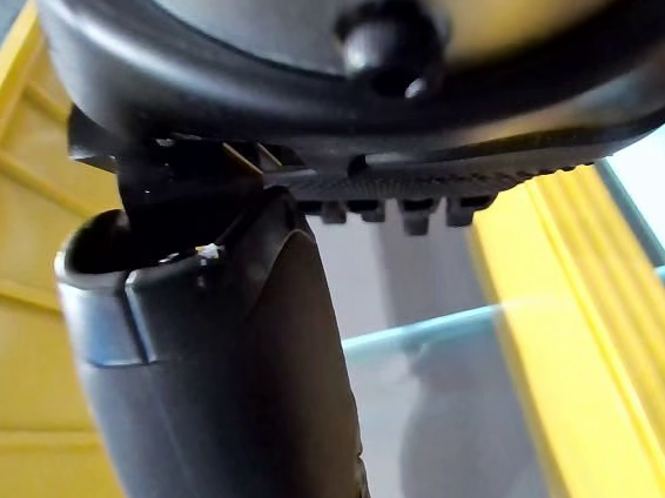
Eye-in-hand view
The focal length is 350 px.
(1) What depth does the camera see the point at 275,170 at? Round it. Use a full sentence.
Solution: The camera is separated from the point at 275,170 by 7 cm.
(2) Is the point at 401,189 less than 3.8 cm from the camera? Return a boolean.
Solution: false
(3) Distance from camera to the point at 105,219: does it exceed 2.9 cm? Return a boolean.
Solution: true
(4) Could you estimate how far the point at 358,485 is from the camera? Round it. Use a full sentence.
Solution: As far as I can tell, the point at 358,485 is 9 cm from the camera.
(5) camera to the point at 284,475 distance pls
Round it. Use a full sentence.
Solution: The distance between the lens and the point at 284,475 is 6 cm.
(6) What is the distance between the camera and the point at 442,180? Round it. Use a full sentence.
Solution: The distance from the camera to the point at 442,180 is 8 cm.
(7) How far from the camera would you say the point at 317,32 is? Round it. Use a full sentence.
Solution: The point at 317,32 has a depth from the camera of 5 cm.
